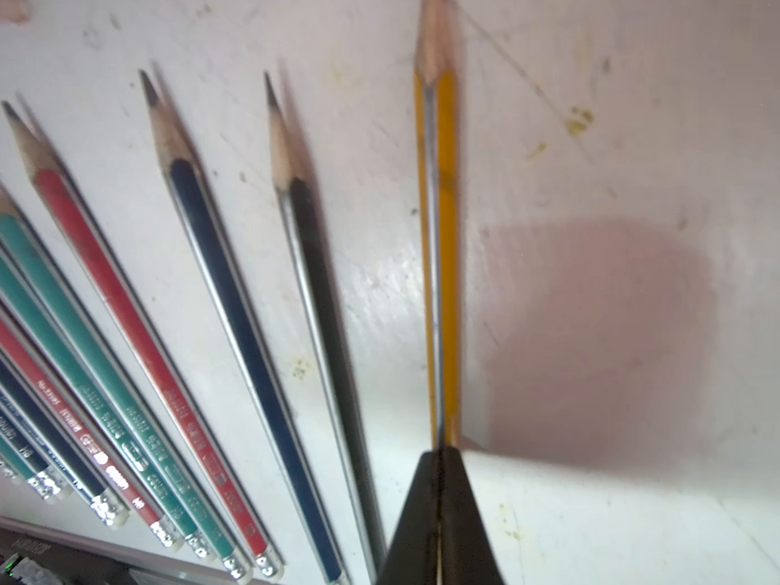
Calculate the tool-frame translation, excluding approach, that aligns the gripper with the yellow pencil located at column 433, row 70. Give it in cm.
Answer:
Move 0.3 centimetres to the left and 8.5 centimetres up.
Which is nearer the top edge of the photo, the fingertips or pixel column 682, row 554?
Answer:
The fingertips are closer to the top edge than pixel column 682, row 554.
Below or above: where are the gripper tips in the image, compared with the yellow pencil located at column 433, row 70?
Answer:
In the image, the gripper tips are below the yellow pencil located at column 433, row 70.
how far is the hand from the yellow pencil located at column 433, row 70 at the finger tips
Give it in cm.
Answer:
My estimate: 8.5 centimetres.
